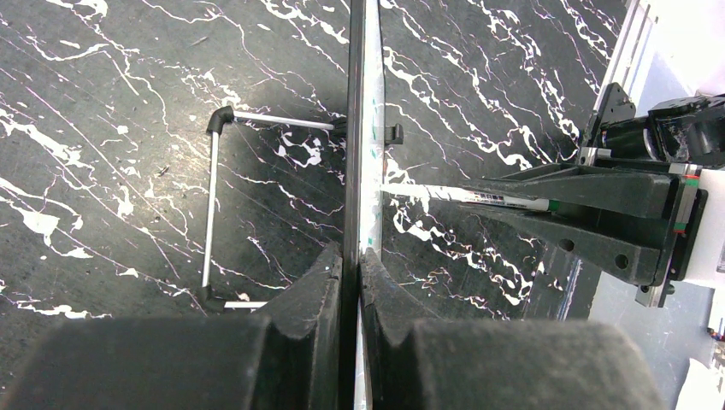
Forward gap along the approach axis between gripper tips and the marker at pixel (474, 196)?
Something like 9.7 cm.
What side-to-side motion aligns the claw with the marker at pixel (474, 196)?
About 8.9 cm right.
